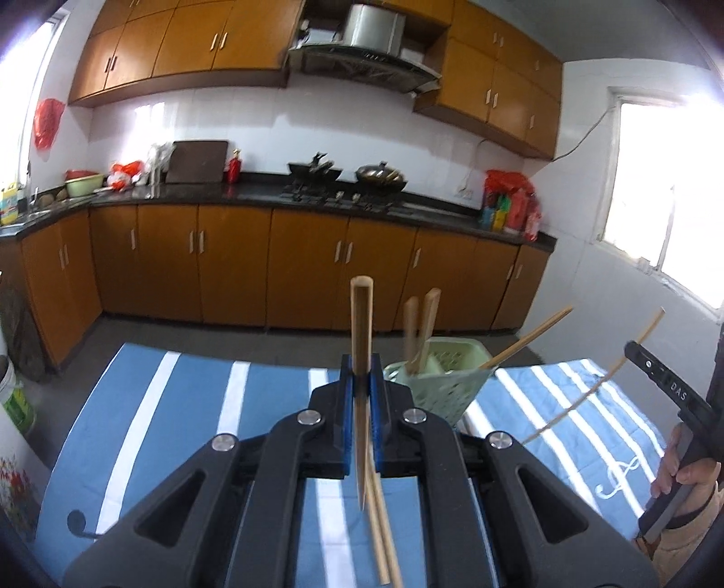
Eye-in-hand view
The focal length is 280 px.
distance between the pale green perforated utensil basket at 446,385 and the table at 181,407 (centimeters) = 36.4
deeper object, the pale green perforated utensil basket at 446,385 vs the wooden chopstick at 362,326 = pale green perforated utensil basket
the surface at 577,309 distance from the wooden chopstick at 362,326 (centimeters) = 208.2
the table at 181,407 depth estimate (centimeters) = 31.6
greater camera distance (the surface at 416,512, the surface at 354,227) = surface at 354,227
